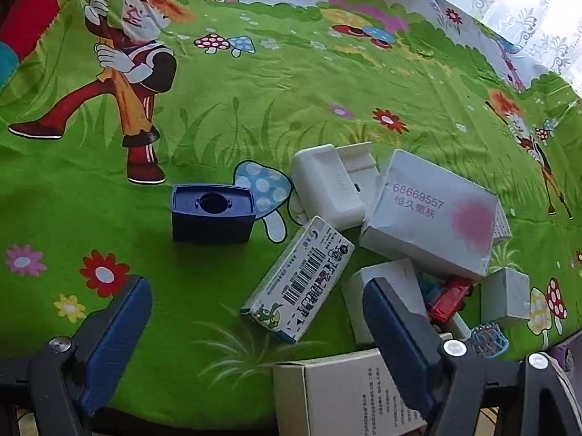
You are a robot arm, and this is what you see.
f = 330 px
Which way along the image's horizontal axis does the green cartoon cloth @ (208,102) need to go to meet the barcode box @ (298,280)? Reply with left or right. right
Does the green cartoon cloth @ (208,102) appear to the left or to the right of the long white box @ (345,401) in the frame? left
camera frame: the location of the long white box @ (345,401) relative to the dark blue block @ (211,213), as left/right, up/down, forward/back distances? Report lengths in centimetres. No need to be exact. 7 centimetres right, 8 centimetres down, 7 centimetres back
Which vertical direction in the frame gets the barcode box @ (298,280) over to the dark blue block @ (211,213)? up
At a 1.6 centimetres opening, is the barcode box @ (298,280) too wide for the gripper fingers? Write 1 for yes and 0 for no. 1
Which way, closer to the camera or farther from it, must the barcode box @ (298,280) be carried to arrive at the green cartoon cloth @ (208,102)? farther
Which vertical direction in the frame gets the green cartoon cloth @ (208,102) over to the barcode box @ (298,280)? down
